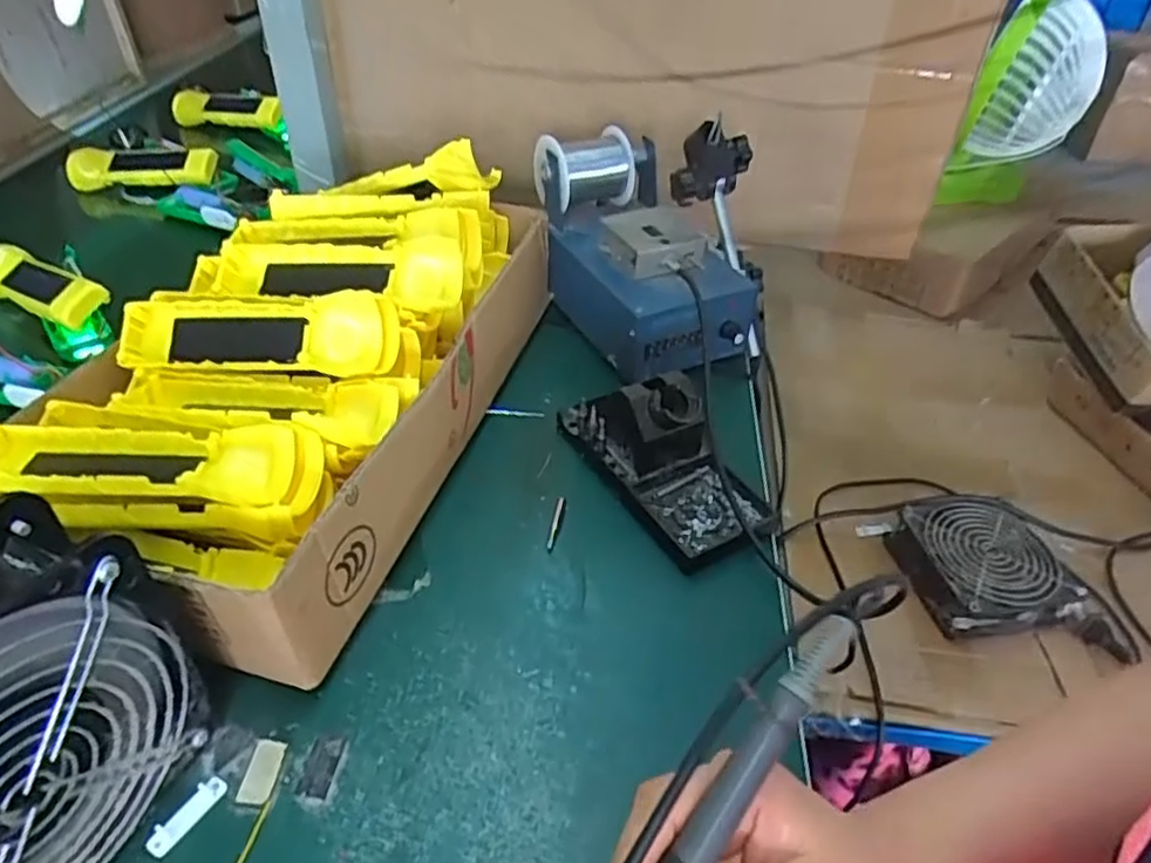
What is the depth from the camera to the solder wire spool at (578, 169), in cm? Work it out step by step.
Opposite edges: (532, 169), (637, 169)
True size across the line of sight: about 8.9 cm
Size in pixels = 637 - 532 = 105 px
Focal length: about 760 px
Depth = focal length * true size / size in pixels = 760 * 8.9 / 105 = 64.4 cm
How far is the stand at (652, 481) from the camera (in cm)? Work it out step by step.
Opposite edges: (616, 389), (716, 558)
True size across the line of sight: about 12.9 cm
Size in pixels = sqrt((716 - 616)^2 + (558 - 389)^2) = 196 px
Depth = focal length * true size / size in pixels = 760 * 12.9 / 196 = 50.0 cm
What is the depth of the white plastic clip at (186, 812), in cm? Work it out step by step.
Opposite edges: (148, 852), (222, 779)
True size across the line of sight: about 4.7 cm
Size in pixels = sqrt((222 - 148)^2 + (852 - 779)^2) = 104 px
Depth = focal length * true size / size in pixels = 760 * 4.7 / 104 = 34.3 cm
